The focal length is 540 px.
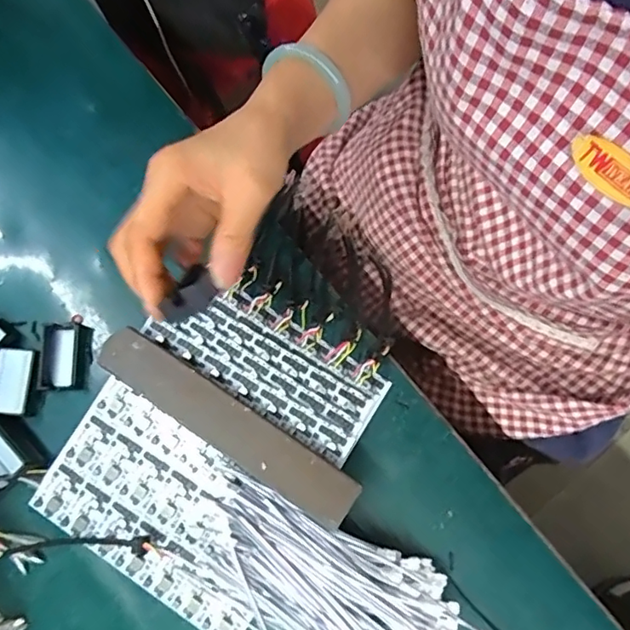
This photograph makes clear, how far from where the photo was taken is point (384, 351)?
41.1cm

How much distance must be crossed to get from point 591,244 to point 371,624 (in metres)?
0.271

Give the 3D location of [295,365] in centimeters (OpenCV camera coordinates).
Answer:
(-1.4, 3.8, 40.5)

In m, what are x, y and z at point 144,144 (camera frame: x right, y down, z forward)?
(-0.149, -0.149, 0.473)

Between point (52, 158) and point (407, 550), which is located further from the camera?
point (52, 158)

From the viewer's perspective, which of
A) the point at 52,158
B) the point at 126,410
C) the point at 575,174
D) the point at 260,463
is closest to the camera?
the point at 575,174

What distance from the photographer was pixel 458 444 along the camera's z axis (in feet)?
1.300

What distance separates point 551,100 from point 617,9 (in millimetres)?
51

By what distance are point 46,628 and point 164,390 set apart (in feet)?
0.659

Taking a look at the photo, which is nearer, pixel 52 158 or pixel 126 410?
pixel 126 410

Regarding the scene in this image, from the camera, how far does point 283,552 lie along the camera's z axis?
0.353 metres

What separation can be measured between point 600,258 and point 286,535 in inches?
9.83

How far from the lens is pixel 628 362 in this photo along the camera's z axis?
45.1 cm

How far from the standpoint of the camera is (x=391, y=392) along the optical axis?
16.15 inches

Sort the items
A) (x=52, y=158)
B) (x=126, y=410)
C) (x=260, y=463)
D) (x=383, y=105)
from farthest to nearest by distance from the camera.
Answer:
(x=383, y=105)
(x=52, y=158)
(x=126, y=410)
(x=260, y=463)

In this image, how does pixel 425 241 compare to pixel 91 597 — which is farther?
pixel 425 241

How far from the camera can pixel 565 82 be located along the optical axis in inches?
9.67

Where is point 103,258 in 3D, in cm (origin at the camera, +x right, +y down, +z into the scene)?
(-17.6, -4.7, 45.1)

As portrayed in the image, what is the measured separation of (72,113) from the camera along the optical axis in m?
0.474

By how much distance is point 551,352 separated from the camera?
471mm

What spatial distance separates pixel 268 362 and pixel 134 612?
20.5 centimetres

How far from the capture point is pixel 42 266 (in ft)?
1.470

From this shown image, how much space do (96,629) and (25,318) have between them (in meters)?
0.244
